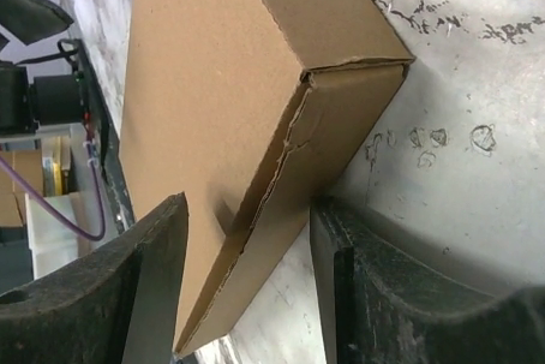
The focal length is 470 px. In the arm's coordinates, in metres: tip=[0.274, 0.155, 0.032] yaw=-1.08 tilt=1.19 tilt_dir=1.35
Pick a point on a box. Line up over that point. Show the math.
Box: pixel (267, 61)
Where the gripper would land: (249, 203)
Gap right in the picture ≈ 0.029 m
Gap up in the picture ≈ 0.045 m
Picture right, in the arm's axes = (cos(yaw), sin(yaw)) = (cos(-1.08), sin(-1.08)) = (0.471, -0.882)
Picture up, in the arm's axes = (-sin(yaw), cos(yaw)) = (0.882, 0.471)
Move = gap right * picture right + gap up * picture up = 0.029 * (0.471, -0.882) + 0.045 * (0.882, 0.471) = (0.053, -0.004) m
Goal = tip + move = (0.274, 0.155) + (0.053, -0.004) = (0.327, 0.151) m
Length of the move = sqrt(0.053^2 + (-0.004)^2) = 0.053 m
Lined up before moving (within 0.02 m)? 0.053 >= 0.02, so no
